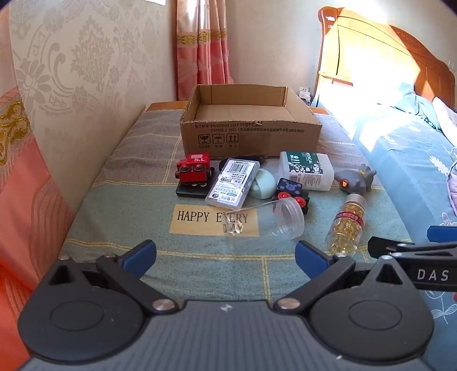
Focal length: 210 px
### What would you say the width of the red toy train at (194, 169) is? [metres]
Close to 0.051 meters.

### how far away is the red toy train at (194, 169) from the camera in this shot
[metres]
0.310 meters.

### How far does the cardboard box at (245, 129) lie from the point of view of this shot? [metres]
I'd estimate 0.346 meters.

